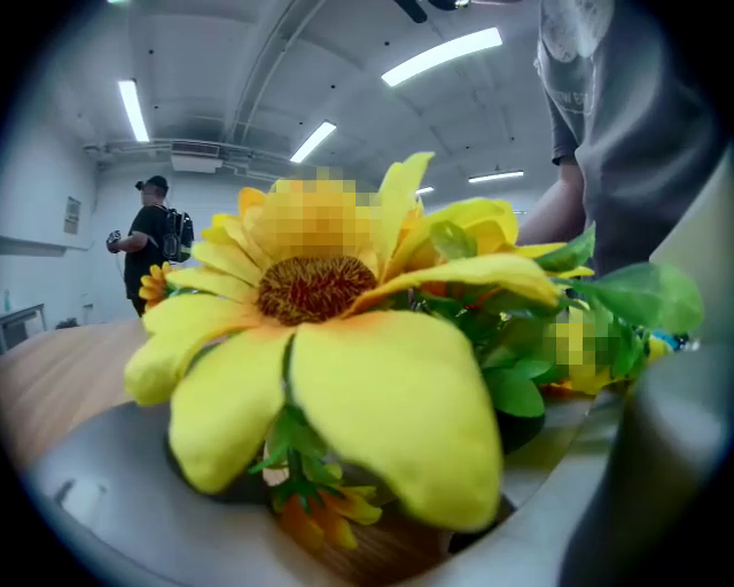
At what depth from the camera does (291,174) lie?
10.950 feet

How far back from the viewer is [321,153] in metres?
3.553

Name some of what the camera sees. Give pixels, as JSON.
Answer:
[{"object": "backpack", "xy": [172, 236]}, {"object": "potted plant", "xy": [334, 343]}]

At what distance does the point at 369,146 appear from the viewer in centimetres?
343.7

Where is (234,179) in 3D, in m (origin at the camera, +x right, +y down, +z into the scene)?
(-2.843, -2.404, 2.817)

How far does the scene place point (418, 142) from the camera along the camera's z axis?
10.581ft

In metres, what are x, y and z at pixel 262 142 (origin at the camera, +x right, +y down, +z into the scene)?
(-2.212, -3.153, 2.671)

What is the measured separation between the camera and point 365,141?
326.0 centimetres

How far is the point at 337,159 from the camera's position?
393.5 cm

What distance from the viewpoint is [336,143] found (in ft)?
10.726

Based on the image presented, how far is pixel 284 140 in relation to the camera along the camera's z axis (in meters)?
2.799
